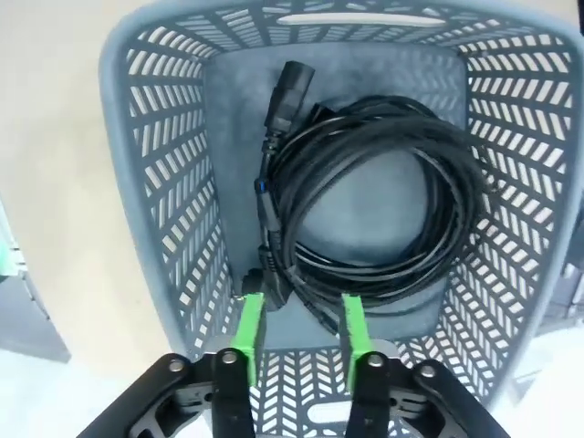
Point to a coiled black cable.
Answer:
(379, 205)

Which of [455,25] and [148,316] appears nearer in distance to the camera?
[455,25]

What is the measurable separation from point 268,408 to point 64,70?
33.6 cm

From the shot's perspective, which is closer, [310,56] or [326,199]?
[310,56]

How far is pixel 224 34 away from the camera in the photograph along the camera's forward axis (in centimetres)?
14.6

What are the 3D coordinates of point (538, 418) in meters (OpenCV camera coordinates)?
(0.639, 0.508, 0.594)

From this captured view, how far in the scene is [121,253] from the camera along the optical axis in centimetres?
27.7

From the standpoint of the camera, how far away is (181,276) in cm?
17.0

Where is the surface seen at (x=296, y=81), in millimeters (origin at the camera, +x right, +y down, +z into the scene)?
(0, -83, 180)

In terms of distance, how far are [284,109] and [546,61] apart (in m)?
0.157

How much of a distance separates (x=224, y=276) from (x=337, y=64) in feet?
0.597

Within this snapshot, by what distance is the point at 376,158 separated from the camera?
24.2 cm

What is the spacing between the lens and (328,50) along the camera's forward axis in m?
0.208

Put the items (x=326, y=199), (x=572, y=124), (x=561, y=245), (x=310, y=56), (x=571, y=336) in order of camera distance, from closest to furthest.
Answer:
(x=572, y=124)
(x=561, y=245)
(x=310, y=56)
(x=326, y=199)
(x=571, y=336)

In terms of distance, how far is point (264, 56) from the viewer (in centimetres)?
20.9

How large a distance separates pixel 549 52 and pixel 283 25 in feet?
0.465

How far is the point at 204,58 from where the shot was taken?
7.73 inches

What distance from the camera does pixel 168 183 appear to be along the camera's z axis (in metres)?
0.159
